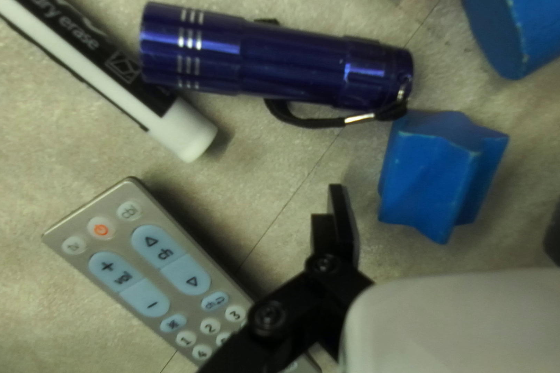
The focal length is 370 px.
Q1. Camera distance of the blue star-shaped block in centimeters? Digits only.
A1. 13.2

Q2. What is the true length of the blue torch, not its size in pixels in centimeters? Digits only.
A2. 8.5

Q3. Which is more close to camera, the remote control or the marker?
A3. marker

